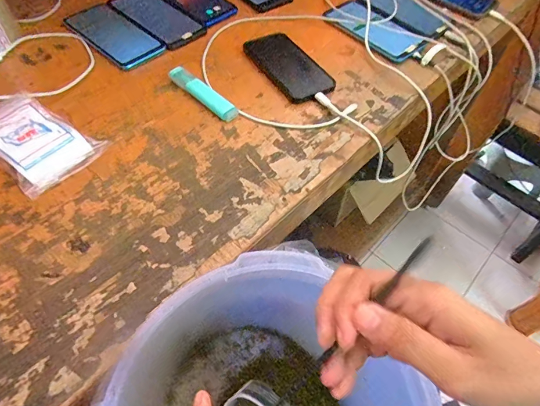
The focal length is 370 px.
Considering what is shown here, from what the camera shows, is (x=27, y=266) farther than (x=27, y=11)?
No

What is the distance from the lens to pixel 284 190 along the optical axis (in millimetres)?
413

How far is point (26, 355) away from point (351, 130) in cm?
40.5

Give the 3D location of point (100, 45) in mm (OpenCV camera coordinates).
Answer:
(-250, -232, 546)

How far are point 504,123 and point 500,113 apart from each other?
38mm

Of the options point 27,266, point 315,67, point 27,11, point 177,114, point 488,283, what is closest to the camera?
point 27,266

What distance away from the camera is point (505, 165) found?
1275mm

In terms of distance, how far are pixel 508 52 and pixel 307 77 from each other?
61.0 centimetres

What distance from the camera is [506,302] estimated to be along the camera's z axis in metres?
1.233

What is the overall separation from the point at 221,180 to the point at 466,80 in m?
0.434

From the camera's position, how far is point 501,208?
1337 millimetres

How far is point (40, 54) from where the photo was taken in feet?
1.753

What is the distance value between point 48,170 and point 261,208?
0.232 metres

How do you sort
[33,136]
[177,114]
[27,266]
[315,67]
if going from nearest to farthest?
[27,266] → [33,136] → [177,114] → [315,67]

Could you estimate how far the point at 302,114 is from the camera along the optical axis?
48.2cm

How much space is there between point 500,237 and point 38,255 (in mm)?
1410

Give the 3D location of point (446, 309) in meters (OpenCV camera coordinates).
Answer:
(0.087, 0.053, 0.184)

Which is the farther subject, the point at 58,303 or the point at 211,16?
the point at 211,16

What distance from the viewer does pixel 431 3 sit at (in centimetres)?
63.1

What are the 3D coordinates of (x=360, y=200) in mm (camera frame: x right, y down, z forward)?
(245, -5, 1003)

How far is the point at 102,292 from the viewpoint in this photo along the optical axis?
0.338 metres

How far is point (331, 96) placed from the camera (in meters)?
0.506

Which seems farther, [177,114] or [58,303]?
[177,114]
